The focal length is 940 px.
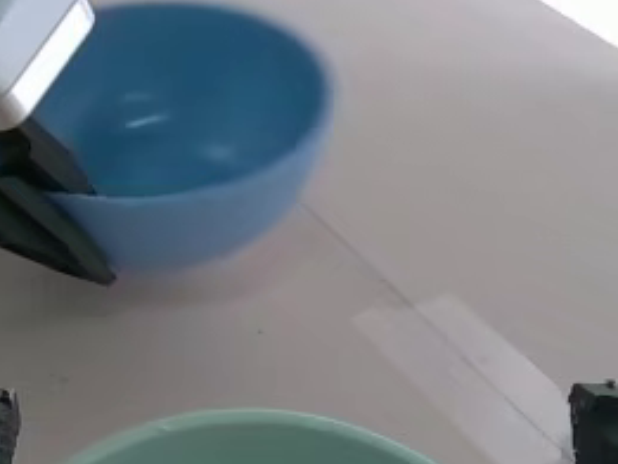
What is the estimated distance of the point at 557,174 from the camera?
53.8 cm

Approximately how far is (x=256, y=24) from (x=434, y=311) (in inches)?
5.34

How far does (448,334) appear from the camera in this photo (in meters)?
0.38

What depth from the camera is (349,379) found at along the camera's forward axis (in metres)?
0.34

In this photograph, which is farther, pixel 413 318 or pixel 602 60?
pixel 602 60

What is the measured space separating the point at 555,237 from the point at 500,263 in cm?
4.9

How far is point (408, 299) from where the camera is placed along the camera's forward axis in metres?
0.39

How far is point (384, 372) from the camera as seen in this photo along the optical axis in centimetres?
34.9

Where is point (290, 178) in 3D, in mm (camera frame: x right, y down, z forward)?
(-7, -17, 304)

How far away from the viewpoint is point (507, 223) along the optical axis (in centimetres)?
47.0

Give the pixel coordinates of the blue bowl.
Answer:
(176, 138)

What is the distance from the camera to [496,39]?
2.261ft

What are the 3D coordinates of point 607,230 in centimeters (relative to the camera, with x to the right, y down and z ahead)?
(15.1, 0.1, 49.8)

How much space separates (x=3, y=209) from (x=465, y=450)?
0.18m

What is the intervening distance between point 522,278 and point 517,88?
22.3 centimetres

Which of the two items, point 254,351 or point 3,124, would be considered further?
point 254,351

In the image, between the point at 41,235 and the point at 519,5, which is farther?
the point at 519,5

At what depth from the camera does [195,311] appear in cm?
33.9
